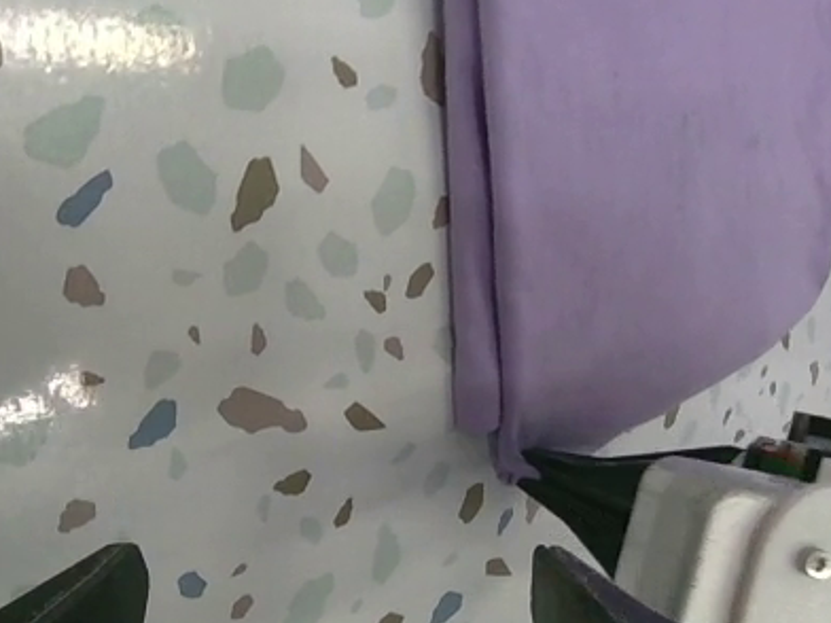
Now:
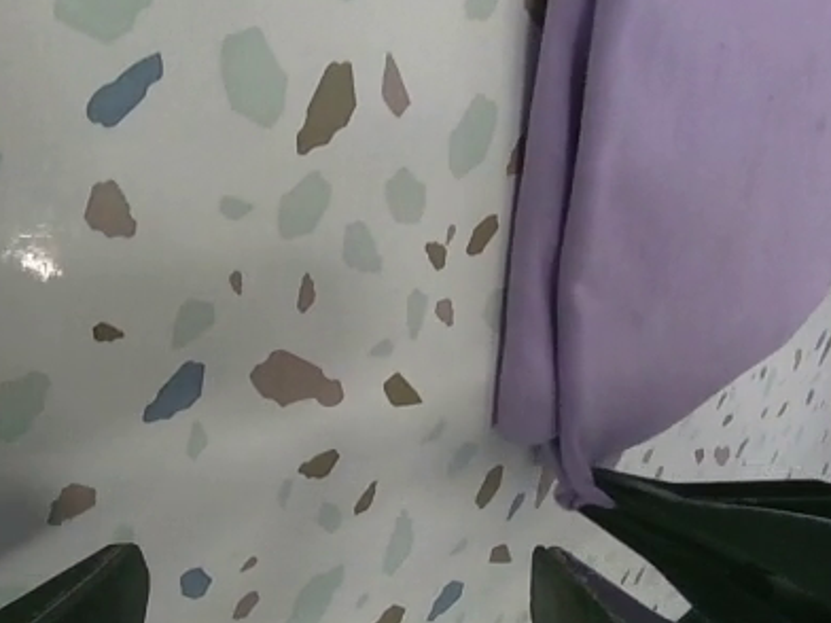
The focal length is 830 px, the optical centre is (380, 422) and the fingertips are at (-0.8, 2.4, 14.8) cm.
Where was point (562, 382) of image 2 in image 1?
[505, 379]
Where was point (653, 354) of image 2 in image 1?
[600, 354]
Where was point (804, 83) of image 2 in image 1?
[726, 106]
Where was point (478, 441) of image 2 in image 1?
[450, 461]
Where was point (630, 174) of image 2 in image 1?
[545, 189]
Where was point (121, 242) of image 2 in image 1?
[94, 310]
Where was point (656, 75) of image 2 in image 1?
[551, 101]
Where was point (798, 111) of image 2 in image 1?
[724, 130]
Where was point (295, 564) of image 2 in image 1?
[284, 571]
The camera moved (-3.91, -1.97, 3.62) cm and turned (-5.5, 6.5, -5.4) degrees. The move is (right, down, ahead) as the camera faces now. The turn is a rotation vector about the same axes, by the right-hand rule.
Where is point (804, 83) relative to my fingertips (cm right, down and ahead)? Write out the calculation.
Match in image 1: (726, 106)
Lens distortion: small
Corrected for the turn = (726, 106) rotated by (5.5, -6.5, 5.4) degrees = (663, 57)
Parallax in x = 663 - 804 = -141 px
Pixels from centre = 663 - 380 = 283 px
Depth = (focal length * move right - pixels from centre * move ahead) / parallax = (830 * (-3.91) - 283 * 3.62) / (-141) = (-3245.3 - 1024.46) / (-141) = -4269.76 / (-141) = 30.3 cm
Right of the camera ~ 15.7 cm
Down from the camera ~ -12.5 cm
Offset = (right, down, depth) - fingertips = (15.7, -12.5, 30.3) - (-0.8, 2.4, 14.8) = (16.5, -14.9, 15.5) cm
Would the fingertips close on that exact spot? no
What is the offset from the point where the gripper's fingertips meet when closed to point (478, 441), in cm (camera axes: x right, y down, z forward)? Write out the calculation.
Match in image 1: (450, 461)
Lens distortion: small
Corrected for the turn = (450, 461) rotated by (5.5, -6.5, 5.4) degrees = (356, 383)
Parallax in x = 356 - 478 = -122 px
Pixels from centre = 356 - 380 = -24 px
Depth = (focal length * move right - pixels from centre * move ahead) / parallax = (830 * (-3.91) - (-24) * 3.62) / (-122) = (-3245.3 - (-86.88)) / (-122) = -3158.42 / (-122) = 25.9 cm
Right of the camera = (x - centre x) * depth / focal length = (478 - 380) * 25.9 / 830 = 3.1 cm
Down from the camera = (y - centre y) * depth / focal length = (441 - 422) * 25.9 / 830 = 0.6 cm
Offset = (right, down, depth) - fingertips = (3.1, 0.6, 25.9) - (-0.8, 2.4, 14.8) = (3.9, -1.8, 11.1) cm
Would the fingertips close on that exact spot? no
